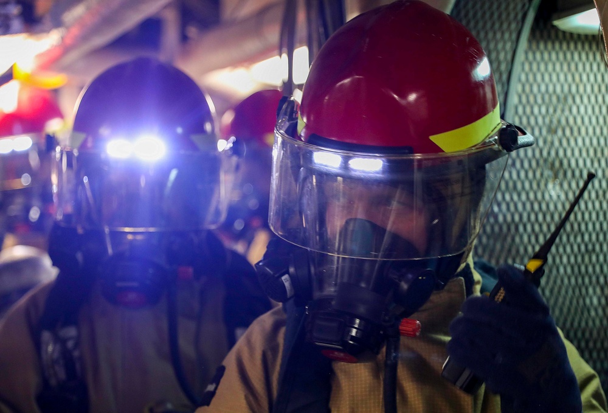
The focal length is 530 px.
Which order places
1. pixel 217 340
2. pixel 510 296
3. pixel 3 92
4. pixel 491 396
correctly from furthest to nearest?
pixel 3 92
pixel 217 340
pixel 491 396
pixel 510 296

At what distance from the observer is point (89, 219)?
2025 millimetres

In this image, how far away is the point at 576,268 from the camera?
5.78ft

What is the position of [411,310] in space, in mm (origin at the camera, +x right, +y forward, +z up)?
(236, 1164, -227)

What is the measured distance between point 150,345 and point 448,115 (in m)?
1.52

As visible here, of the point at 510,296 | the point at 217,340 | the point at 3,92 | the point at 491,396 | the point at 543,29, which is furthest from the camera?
the point at 3,92

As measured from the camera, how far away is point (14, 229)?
580cm

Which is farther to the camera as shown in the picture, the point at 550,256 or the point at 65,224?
the point at 65,224

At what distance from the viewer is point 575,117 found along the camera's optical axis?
5.74ft

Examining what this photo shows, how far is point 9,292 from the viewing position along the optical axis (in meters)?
2.56

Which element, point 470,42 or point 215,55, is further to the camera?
point 215,55

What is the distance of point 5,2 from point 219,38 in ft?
5.03

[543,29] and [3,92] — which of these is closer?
[543,29]

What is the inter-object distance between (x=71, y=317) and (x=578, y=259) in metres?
1.80

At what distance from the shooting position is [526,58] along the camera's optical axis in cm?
172

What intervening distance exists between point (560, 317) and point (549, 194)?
40 cm

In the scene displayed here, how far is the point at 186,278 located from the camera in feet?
7.13

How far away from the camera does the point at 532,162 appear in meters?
1.74

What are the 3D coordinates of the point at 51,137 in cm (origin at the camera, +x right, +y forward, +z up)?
(-108, 228, 30)

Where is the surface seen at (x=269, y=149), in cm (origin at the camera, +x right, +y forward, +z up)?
(-18, 271, 29)

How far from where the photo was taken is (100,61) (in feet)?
19.8

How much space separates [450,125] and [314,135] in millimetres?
290

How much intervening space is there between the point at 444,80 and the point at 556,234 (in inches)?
15.5
